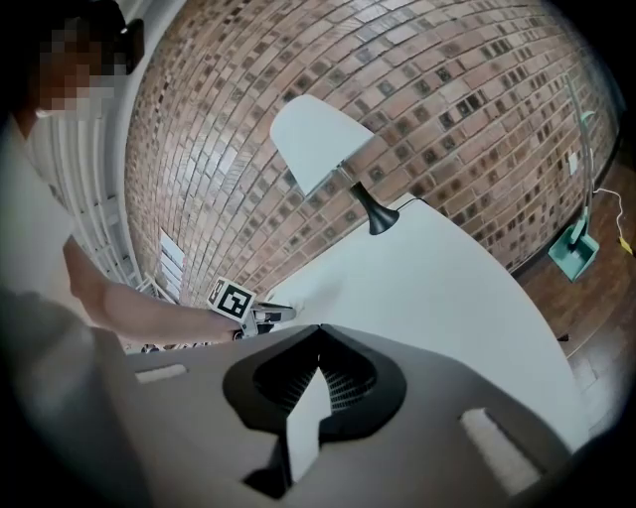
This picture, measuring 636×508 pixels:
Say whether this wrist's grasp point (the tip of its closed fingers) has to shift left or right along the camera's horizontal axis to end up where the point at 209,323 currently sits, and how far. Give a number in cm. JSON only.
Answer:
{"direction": "left", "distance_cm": 19.1}

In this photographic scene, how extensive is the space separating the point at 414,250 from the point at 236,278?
94.1cm

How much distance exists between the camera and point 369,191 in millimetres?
452

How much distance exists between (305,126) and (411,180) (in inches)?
13.91

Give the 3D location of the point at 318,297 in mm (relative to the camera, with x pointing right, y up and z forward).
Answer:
(-4, -114, 372)

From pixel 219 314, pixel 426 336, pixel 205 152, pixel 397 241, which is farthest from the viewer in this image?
pixel 205 152

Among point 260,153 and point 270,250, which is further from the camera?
point 270,250

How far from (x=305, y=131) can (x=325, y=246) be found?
415 millimetres

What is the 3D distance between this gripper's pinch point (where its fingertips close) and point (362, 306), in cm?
15.8

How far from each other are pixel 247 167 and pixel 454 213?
2.500 ft

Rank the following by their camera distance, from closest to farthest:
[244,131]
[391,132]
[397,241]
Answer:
1. [397,241]
2. [391,132]
3. [244,131]

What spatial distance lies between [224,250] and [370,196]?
2.540 feet

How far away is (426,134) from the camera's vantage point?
0.32m

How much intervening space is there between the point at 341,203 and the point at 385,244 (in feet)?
0.79

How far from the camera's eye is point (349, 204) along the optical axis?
490 millimetres

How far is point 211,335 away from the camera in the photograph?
21.7 centimetres

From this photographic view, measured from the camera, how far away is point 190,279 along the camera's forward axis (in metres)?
1.06

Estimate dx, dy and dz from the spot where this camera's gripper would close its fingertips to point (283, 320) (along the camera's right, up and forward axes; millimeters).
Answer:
(-79, -110, 226)

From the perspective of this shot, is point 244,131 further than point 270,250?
No

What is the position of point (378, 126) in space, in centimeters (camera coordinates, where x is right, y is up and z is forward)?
(16.8, 36.5, 34.2)

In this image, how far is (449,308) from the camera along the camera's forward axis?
12.8 cm

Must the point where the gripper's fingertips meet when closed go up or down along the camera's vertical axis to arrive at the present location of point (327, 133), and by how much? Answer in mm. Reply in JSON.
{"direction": "up", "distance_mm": 274}

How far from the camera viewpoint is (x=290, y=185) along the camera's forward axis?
0.49 meters

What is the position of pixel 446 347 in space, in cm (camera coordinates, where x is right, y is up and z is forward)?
(12.1, -9.1, 10.3)

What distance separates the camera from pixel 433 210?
0.859ft

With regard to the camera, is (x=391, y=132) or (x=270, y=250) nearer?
(x=391, y=132)

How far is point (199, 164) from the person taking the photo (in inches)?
19.87
